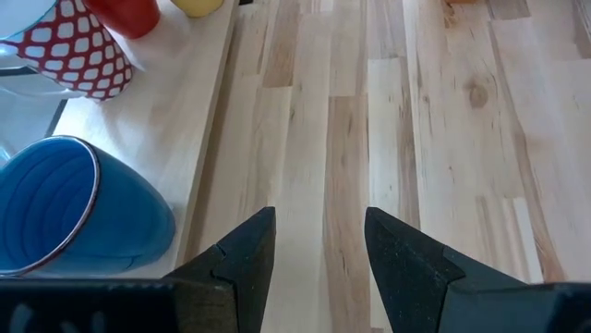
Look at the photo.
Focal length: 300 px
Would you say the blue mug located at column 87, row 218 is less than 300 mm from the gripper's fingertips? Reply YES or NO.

YES

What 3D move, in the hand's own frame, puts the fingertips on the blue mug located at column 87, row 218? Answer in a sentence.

The gripper should go 126 mm to the left, 26 mm down and 48 mm forward.

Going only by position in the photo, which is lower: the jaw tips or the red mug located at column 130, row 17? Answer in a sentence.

In the photo, the jaw tips appear lower than the red mug located at column 130, row 17.

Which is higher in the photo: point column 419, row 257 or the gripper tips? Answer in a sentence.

The gripper tips are higher in the photo.

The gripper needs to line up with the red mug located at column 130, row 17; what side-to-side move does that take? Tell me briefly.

Estimate: 208 mm to the left.

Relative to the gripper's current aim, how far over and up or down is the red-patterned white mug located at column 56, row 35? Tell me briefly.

You'd go 225 mm to the left and 77 mm up.

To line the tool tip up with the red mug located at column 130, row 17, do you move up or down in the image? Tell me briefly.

Up, in the image.

